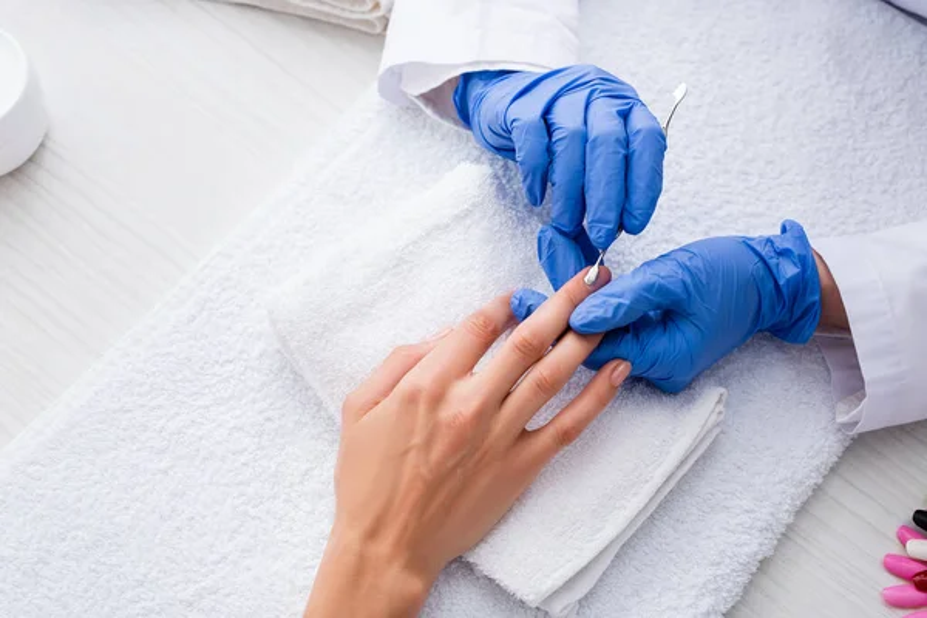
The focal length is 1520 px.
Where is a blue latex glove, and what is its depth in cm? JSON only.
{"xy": [697, 302], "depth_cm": 92.0}
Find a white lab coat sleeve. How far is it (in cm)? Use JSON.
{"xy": [879, 326], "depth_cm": 96.4}
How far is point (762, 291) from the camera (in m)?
0.946
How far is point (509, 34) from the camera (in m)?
0.994
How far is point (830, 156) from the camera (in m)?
1.038
